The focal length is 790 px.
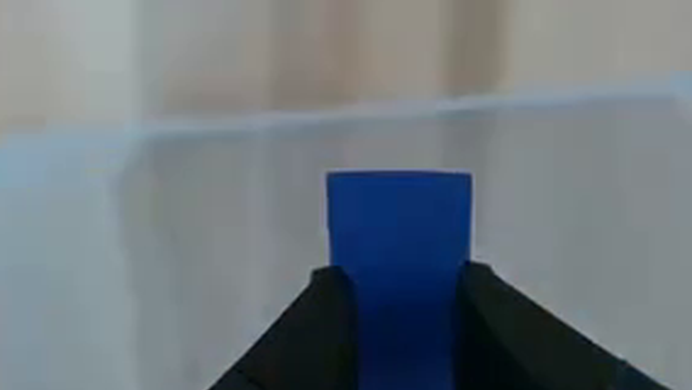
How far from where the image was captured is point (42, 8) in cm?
21.2

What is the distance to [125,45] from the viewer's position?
0.21 m

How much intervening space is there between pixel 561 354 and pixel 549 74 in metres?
0.13

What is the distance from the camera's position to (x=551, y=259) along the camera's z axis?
20.8cm

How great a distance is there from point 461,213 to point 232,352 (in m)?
0.14

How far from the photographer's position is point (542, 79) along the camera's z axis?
199 millimetres

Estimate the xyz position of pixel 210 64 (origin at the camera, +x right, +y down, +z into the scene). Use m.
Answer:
(-0.036, -0.035, 0.209)

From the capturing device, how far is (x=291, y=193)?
213 millimetres

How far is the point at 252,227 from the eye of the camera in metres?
0.22

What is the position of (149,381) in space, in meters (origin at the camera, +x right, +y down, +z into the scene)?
(-0.057, 0.054, 0.229)

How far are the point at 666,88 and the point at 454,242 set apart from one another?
0.12 meters

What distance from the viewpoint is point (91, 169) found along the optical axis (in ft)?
0.72

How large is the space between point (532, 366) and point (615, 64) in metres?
0.14

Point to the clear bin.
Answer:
[661,242]

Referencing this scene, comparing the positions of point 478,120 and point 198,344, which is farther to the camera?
point 198,344

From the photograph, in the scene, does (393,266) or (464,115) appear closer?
(393,266)

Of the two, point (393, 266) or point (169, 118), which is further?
point (169, 118)

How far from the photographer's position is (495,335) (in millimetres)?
83
